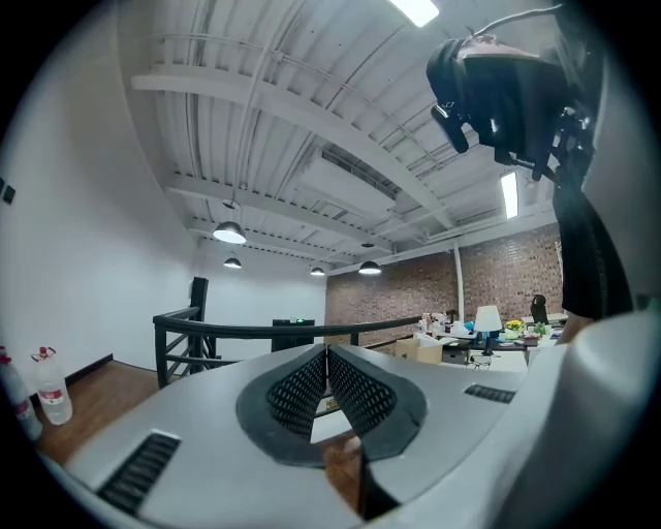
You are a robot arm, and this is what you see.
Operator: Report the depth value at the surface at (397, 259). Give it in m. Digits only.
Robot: 4.629
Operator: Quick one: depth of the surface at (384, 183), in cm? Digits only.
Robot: 231.1
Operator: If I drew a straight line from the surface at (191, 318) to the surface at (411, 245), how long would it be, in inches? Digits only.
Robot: 199.6
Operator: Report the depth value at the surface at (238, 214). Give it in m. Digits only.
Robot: 3.306
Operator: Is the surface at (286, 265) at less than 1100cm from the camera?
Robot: Yes.
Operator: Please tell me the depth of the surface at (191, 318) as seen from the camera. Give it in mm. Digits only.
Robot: 1253
